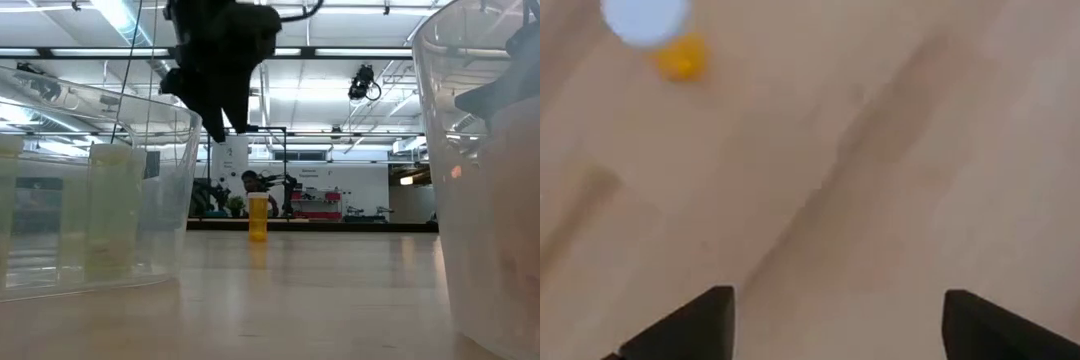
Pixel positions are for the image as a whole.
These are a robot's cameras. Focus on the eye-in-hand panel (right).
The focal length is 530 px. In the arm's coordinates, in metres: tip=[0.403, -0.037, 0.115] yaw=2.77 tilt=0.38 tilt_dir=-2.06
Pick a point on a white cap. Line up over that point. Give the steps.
White cap: at (652, 13)
Where the gripper would land: (811, 278)
Offset right in the picture ≈ -0.053 m
Offset up in the picture ≈ 0.088 m
Picture right, in the arm's axes = (cos(yaw), sin(yaw)) = (cos(2.77), sin(2.77)) = (-0.932, 0.363)
Picture up, in the arm's axes = (-sin(yaw), cos(yaw)) = (-0.363, -0.932)
Move = offset right × picture right + offset up × picture up = -0.053 × (-0.932, 0.363) + 0.088 × (-0.363, -0.932) = (0.017, -0.101) m
Target = tip + move = (0.403, -0.037) + (0.017, -0.101) = (0.420, -0.138) m
Distance to move = √(0.017² + (-0.101)²) = 0.102 m
Lined up to begin with (within 0.02 m)? 0.102 ≥ 0.02, so no
